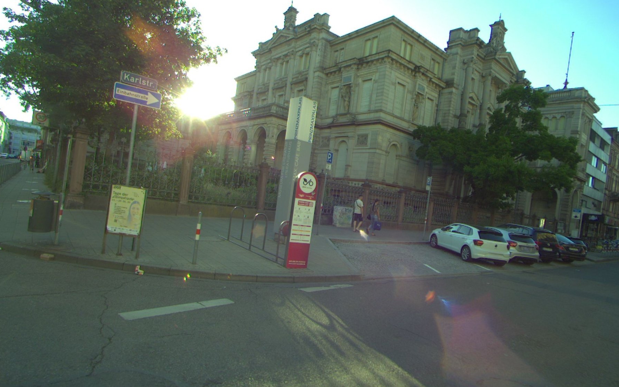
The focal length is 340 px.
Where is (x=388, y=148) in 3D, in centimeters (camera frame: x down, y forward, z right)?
(-368, 2943, 671)

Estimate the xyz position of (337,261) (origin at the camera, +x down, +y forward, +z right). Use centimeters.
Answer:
(177, 922, 76)

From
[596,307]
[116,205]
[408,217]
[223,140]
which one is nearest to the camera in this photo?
[596,307]

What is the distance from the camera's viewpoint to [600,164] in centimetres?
5190

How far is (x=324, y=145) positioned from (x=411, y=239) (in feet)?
59.2

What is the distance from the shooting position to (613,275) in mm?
16784

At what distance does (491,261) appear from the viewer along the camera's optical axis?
13.6m

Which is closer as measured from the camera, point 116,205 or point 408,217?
point 116,205

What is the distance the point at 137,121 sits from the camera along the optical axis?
1239cm

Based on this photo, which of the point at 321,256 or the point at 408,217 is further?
the point at 408,217

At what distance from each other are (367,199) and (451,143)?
14156 mm

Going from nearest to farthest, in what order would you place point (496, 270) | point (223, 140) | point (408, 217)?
point (496, 270), point (408, 217), point (223, 140)

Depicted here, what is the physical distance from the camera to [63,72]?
10.6m

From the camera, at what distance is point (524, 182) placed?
76.9 ft

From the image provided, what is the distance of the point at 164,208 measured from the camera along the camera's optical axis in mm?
12356

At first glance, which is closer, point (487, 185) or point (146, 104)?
point (146, 104)

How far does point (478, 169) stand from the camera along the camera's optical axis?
2454cm

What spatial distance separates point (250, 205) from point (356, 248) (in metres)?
5.07

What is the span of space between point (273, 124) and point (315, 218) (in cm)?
2498

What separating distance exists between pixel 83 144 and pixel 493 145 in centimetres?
2845

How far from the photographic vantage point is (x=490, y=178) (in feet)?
78.8

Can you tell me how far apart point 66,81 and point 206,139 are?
47.8 m

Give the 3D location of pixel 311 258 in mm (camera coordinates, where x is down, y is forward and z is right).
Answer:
(1374, 7545, 34)
